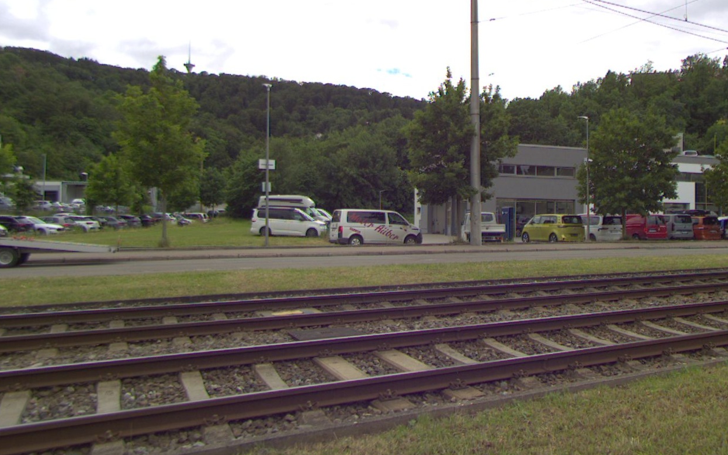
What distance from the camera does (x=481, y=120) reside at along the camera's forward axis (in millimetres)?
28269

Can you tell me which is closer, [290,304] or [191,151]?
[290,304]

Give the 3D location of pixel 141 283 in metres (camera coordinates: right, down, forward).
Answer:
(-3.58, 0.86, 9.75)

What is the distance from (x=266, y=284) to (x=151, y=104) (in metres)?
15.5

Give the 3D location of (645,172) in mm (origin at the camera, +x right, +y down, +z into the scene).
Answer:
(15051, -2805, 29409)

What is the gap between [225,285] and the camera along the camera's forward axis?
32.2 ft

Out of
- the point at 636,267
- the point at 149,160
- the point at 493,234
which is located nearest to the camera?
the point at 636,267

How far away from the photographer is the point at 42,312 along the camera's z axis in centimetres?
786

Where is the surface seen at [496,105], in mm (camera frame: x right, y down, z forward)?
(6660, -5866, 28137)

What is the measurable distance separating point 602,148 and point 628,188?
2.85 m

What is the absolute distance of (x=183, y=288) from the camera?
9635 mm

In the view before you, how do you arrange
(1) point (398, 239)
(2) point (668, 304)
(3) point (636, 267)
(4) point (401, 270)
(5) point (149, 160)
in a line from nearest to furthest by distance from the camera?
1. (2) point (668, 304)
2. (4) point (401, 270)
3. (3) point (636, 267)
4. (5) point (149, 160)
5. (1) point (398, 239)

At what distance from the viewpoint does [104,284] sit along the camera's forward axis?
9.69 meters

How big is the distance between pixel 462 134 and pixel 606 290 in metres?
18.0

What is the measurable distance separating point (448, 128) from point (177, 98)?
460 inches

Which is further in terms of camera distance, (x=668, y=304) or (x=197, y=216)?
(x=197, y=216)

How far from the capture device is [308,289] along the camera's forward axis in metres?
9.94

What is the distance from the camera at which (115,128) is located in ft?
77.8

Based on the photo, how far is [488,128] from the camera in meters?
28.7

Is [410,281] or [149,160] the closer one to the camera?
[410,281]

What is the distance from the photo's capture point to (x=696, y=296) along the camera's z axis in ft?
30.9

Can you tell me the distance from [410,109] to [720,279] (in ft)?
65.5

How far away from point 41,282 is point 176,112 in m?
14.9
